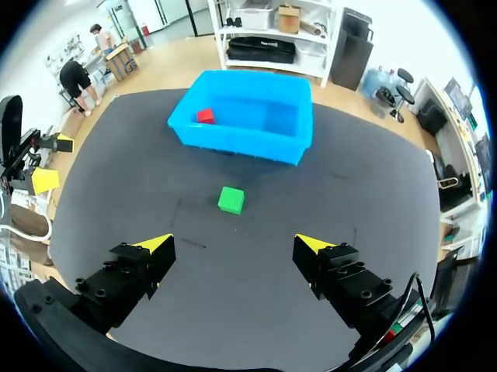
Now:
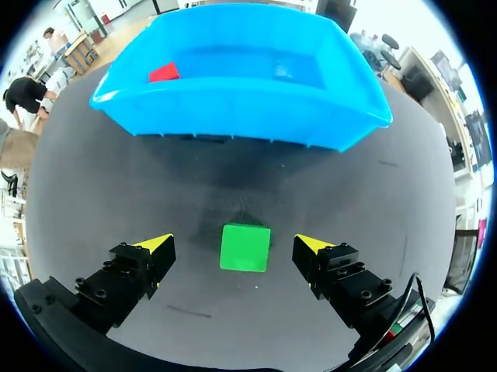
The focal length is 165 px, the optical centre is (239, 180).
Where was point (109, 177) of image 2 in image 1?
[165, 164]
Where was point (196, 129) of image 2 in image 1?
[219, 148]
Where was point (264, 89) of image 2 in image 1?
[245, 133]
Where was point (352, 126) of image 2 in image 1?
[291, 149]
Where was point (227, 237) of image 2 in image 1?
[225, 192]
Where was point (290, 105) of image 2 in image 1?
[258, 139]
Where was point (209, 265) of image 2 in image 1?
[213, 213]
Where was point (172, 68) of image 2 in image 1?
[211, 112]
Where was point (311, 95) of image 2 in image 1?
[264, 135]
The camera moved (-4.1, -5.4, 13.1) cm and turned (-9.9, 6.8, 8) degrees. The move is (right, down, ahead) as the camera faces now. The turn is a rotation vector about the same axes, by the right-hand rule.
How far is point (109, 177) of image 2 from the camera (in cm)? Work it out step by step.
Same point in image 1: (165, 164)
Lens distortion: too large to triangulate
Depth by eye ≈ 13.6 cm
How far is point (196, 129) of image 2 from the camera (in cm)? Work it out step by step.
Same point in image 1: (219, 148)
Lens distortion: small
Without the rotation = (219, 148) rotated by (9.9, -6.8, -8) degrees = (191, 121)
Parallax in y = 121 − 129 = -8 px, too small to triangulate
Depth by eye ≈ 13.1 cm
